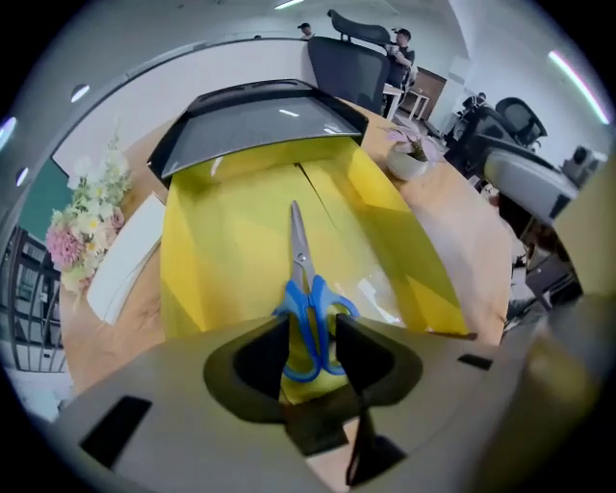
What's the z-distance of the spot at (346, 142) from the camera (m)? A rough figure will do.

0.14m

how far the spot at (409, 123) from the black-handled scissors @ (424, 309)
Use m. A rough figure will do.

Not in this picture

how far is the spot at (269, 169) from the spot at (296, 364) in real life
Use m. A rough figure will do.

0.20m

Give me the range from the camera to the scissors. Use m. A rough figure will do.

0.12m

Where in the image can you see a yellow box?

(222, 242)

